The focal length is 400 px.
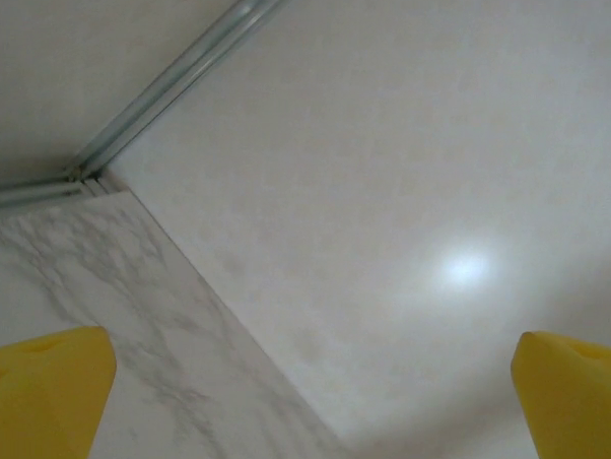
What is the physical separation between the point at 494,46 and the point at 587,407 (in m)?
0.524

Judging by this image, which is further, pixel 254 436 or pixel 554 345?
pixel 254 436

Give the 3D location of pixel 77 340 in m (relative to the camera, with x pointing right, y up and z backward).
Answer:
(-0.048, -0.023, -0.084)

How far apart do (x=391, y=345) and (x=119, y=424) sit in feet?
1.285

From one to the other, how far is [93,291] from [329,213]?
1.035 ft

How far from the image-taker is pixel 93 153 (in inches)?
22.81

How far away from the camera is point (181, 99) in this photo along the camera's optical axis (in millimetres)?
573

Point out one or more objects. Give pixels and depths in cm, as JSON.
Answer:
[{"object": "white wall", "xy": [412, 137], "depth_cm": 53.4}]

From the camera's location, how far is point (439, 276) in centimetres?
57.2

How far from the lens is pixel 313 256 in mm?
597

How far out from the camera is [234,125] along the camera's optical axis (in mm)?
571

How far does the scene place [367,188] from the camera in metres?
0.560

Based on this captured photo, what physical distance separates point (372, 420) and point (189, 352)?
0.336 m

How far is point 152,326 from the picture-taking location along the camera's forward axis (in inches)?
18.67

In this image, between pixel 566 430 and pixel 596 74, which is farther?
pixel 596 74

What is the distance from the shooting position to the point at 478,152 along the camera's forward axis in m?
0.523

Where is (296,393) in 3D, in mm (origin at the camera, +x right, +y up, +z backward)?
(-14, -266, -646)

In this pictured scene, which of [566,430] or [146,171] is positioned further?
[146,171]
